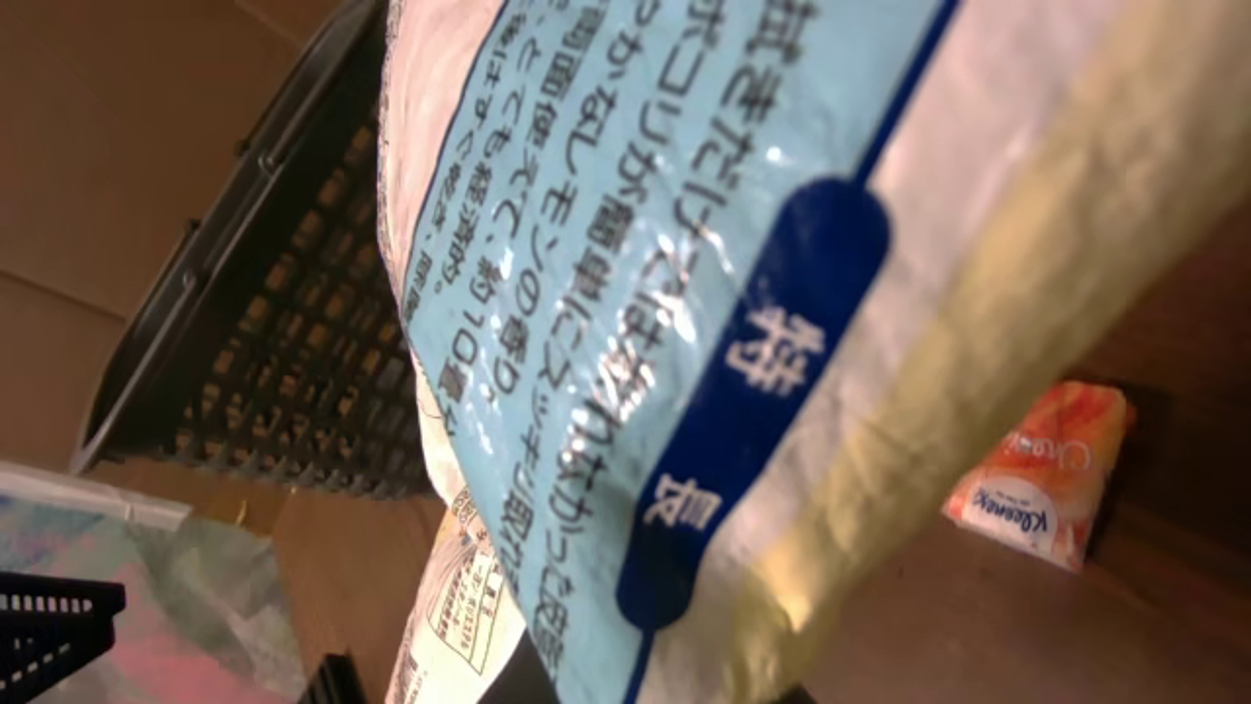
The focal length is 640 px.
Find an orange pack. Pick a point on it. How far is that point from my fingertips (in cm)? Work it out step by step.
Where the fingertips would meet: pixel (618, 582), depth ~ 9.5 cm
Orange pack: pixel (1027, 497), depth ~ 25.7 cm
Ahead = object depth - fingertip depth = 25.7 - 9.5 = 16.2 cm
Right of the fingertips ~ 16.7 cm
Down from the fingertips ~ 2.6 cm
Distance = sqrt(ahead**2 + right**2 + down**2) = sqrt(16.2**2 + 16.7**2 + 2.6**2) = 23.4 cm
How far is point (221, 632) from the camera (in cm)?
90.6
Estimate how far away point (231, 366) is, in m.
0.46
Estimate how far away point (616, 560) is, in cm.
6.4
